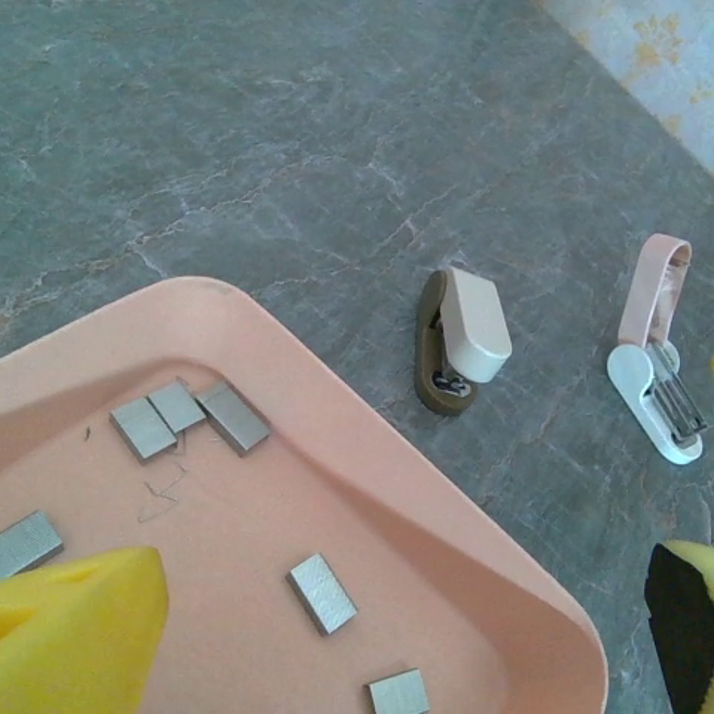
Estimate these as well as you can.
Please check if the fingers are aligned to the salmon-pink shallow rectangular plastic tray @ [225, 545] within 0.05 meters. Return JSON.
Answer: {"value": false}
